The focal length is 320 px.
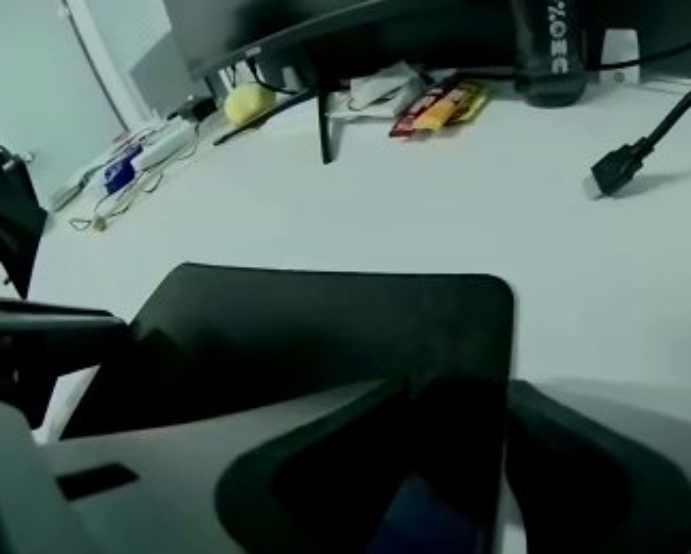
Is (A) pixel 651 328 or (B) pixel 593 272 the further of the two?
(B) pixel 593 272

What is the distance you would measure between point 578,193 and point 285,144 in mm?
331

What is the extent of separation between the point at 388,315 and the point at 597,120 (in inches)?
8.90

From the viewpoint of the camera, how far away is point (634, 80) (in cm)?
19.0

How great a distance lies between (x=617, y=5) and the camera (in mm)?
156

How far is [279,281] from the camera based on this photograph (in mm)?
204

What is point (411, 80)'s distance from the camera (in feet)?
0.991

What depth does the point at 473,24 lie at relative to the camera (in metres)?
0.280

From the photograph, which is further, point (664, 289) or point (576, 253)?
point (576, 253)

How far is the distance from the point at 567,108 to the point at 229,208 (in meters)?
0.328

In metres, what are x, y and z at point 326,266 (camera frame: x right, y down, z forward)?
(-0.012, -0.006, 0.200)

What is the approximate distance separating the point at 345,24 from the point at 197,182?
0.276 m

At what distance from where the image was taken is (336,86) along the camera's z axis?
0.433 meters

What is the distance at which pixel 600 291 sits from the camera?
0.110 m

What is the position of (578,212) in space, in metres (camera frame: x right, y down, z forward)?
(0.124, -0.033, 0.140)

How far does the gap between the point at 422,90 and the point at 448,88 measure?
31mm

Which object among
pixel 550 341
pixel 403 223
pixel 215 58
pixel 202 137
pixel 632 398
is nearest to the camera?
pixel 632 398

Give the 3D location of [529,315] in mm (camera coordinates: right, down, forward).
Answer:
(76, 19, 122)

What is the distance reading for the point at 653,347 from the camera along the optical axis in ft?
0.282

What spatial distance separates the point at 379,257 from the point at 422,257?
0.085 ft

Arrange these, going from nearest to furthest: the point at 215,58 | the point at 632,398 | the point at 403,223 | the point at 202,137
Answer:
the point at 632,398
the point at 403,223
the point at 215,58
the point at 202,137

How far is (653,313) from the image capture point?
92 millimetres

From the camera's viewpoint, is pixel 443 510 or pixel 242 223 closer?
pixel 443 510
